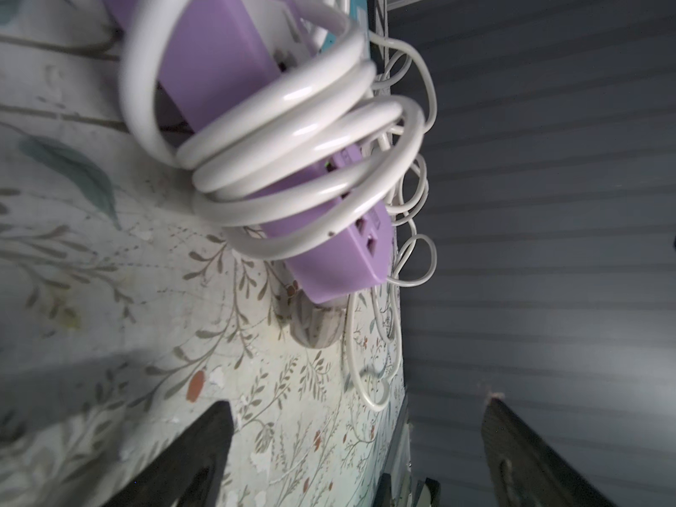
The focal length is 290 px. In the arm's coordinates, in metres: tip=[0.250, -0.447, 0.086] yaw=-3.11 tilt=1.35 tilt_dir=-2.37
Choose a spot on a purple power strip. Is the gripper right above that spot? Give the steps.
Purple power strip: pixel (219, 64)
Spot straight below the gripper: (203, 401)
Gap right in the image ≈ -0.052 m, after correcting for the viewing angle (in raw pixels, the point is right of the landing spot)
Gap up in the image ≈ 0.089 m
Image right, in the arm's axes = (cos(yaw), sin(yaw)) = (cos(-3.11), sin(-3.11)) = (-1.000, -0.032)
Image up, in the arm's axes = (-sin(yaw), cos(yaw)) = (0.032, -1.000)
Move = gap right × image right + gap up × image up = -0.052 × (-1.000, -0.032) + 0.089 × (0.032, -1.000) = (0.055, -0.087) m
Goal = tip + move = (0.250, -0.447) + (0.055, -0.087) = (0.305, -0.534) m
Length of the move = √(0.055² + (-0.087)²) = 0.103 m
Lined up (within 0.02 m)? 0.103 ≥ 0.02, so no
